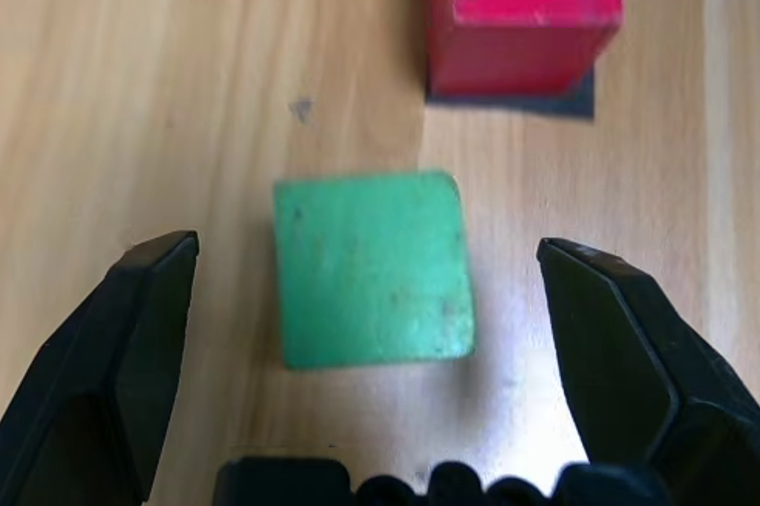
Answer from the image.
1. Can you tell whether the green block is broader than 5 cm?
No
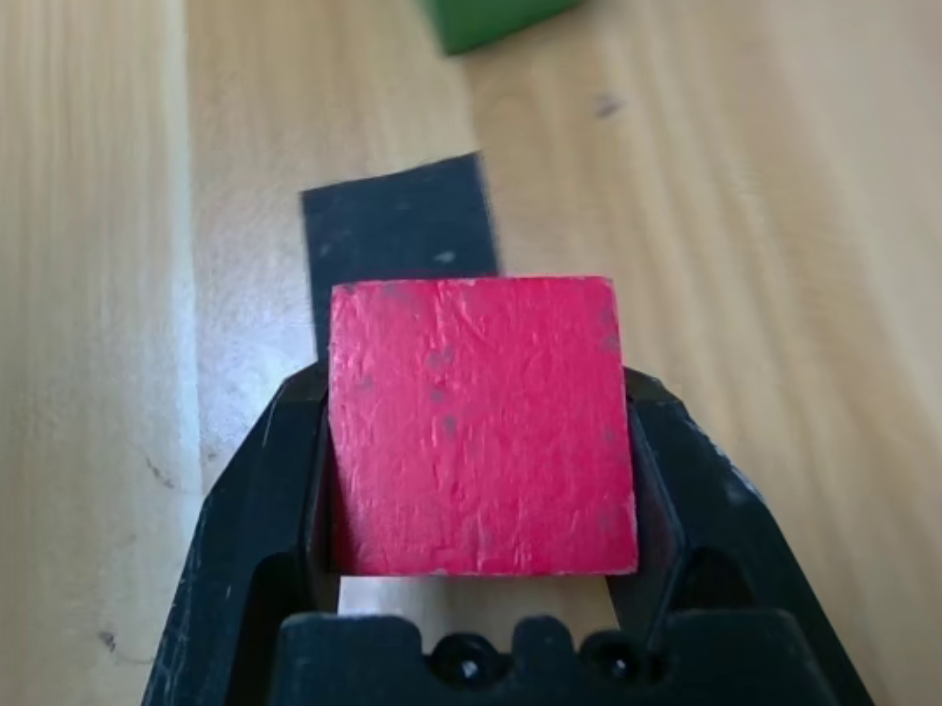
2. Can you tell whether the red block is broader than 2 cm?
Yes
